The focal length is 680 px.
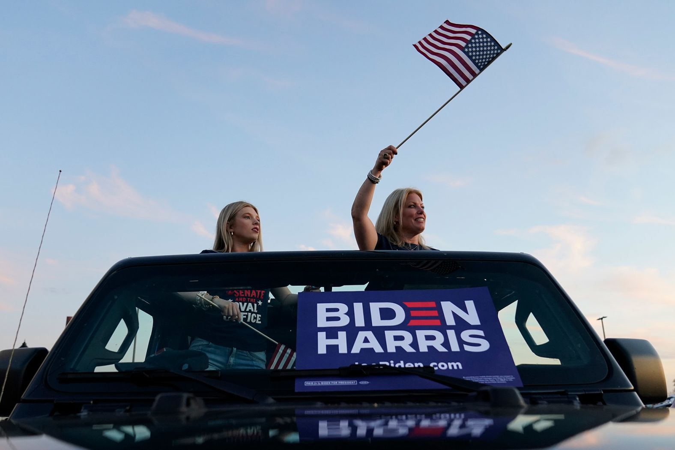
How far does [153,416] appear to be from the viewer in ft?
5.41

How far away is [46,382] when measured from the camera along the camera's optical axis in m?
2.08

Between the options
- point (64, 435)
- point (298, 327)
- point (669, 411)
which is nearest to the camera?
point (64, 435)

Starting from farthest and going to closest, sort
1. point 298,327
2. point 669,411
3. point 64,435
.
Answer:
point 298,327, point 669,411, point 64,435

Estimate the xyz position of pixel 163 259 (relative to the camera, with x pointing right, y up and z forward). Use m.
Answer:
(-0.64, -0.13, 2.52)

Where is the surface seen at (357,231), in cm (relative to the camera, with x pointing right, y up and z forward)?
(14, -5, 487)

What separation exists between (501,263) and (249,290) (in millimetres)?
937

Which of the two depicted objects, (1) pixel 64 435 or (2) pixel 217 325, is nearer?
(1) pixel 64 435

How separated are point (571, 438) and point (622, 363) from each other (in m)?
1.10

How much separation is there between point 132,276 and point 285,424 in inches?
48.6

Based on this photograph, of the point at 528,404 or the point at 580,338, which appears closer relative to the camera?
the point at 528,404

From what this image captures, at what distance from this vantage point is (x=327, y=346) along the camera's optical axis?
2.13m

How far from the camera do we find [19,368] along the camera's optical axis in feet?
6.93

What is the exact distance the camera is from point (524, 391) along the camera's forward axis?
2037mm

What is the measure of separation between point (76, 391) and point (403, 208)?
3479mm

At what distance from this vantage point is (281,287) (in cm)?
242

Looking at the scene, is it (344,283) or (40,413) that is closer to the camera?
(40,413)

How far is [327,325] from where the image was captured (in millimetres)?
2211

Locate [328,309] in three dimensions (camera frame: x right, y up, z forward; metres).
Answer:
(-0.03, -0.28, 2.28)

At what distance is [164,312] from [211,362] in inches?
13.2

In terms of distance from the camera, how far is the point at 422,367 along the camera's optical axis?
2.06m

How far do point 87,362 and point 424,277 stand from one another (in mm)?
1174

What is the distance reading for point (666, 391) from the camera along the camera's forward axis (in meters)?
2.22
